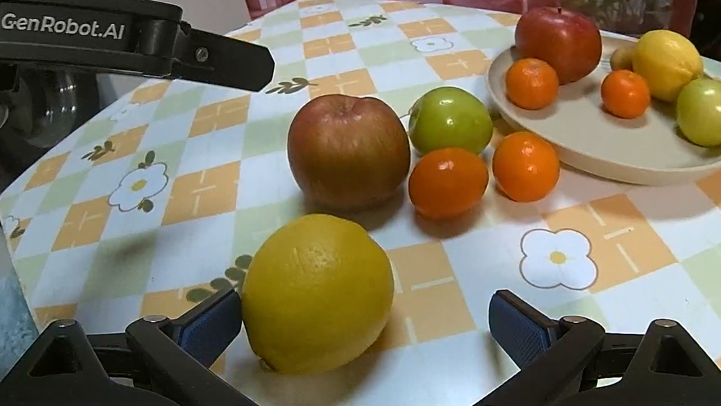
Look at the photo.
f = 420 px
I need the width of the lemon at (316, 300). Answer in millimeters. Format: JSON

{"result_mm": 49}

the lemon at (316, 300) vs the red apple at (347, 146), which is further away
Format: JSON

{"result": "red apple"}

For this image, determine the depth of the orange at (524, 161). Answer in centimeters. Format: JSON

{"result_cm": 20.0}

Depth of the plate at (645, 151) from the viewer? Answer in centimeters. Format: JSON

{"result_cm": 22.6}

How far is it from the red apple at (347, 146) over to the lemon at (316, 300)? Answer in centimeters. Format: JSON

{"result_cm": 9.9}

